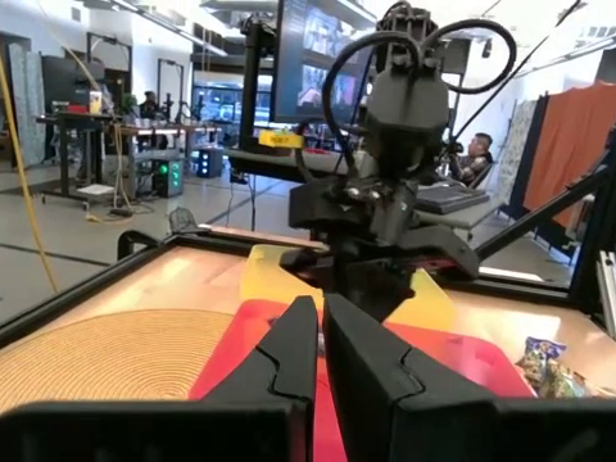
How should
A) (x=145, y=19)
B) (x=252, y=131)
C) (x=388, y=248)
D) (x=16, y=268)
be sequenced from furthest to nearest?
(x=145, y=19), (x=16, y=268), (x=252, y=131), (x=388, y=248)

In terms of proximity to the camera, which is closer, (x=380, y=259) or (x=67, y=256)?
(x=380, y=259)

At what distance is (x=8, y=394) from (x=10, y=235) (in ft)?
11.962

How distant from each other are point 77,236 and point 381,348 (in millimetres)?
3906

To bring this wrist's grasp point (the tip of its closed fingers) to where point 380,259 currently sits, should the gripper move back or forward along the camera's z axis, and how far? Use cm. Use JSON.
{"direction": "forward", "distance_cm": 21.6}

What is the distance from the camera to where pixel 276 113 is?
3.948ft

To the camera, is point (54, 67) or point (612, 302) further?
point (54, 67)

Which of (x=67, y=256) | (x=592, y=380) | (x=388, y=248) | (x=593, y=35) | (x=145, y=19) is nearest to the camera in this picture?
(x=388, y=248)

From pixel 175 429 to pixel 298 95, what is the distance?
1320mm

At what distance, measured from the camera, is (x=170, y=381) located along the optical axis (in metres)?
0.395

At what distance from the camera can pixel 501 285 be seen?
766mm

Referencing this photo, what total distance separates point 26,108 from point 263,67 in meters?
4.615

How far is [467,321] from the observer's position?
24.85 inches

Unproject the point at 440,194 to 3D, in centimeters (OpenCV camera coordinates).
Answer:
(38.5, -10.6, 124.4)

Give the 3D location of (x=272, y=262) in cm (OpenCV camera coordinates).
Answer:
(-5.3, 4.6, 61.0)

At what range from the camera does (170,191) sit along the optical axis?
490.0cm

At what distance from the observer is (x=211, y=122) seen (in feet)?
16.806

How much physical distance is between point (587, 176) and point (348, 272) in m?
0.565

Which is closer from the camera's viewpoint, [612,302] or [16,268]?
[612,302]

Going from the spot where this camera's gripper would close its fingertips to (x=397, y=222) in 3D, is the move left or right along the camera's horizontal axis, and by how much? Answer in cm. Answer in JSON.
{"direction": "right", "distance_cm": 6.4}

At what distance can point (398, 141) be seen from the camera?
0.319 meters

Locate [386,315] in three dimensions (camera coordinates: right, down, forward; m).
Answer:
(0.064, 0.069, 0.343)

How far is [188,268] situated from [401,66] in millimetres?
495

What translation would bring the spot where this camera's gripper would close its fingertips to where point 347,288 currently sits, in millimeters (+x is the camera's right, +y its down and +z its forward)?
(28, 25, 220)

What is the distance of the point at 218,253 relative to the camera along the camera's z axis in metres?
0.791

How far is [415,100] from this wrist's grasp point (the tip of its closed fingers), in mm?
250

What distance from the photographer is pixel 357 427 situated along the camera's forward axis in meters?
0.078
